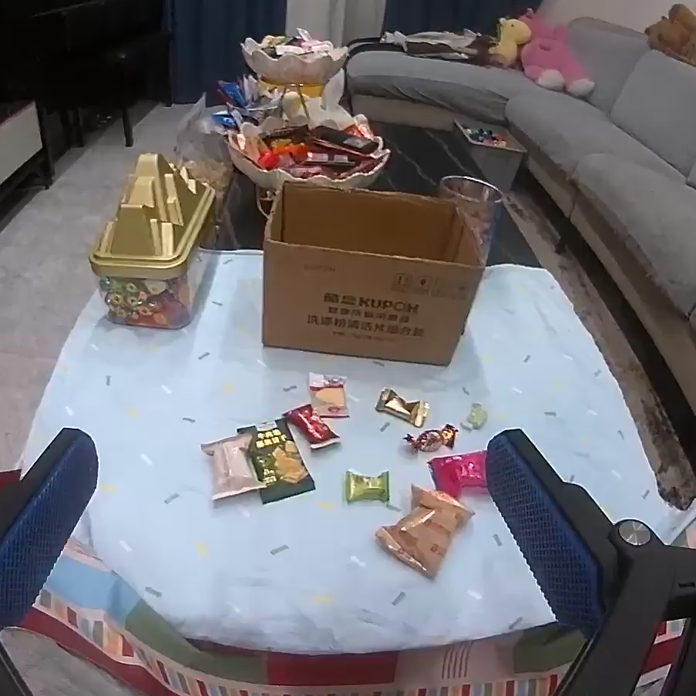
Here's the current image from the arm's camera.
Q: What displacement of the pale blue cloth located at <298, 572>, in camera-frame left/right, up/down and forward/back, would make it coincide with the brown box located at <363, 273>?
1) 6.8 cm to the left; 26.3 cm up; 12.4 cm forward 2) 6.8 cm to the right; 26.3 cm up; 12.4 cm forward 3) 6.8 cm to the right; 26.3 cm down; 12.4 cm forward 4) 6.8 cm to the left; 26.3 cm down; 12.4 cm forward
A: 2)
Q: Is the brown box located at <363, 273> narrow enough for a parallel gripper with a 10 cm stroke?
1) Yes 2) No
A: 2)
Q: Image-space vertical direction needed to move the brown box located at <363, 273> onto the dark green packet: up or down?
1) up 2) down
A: 2)
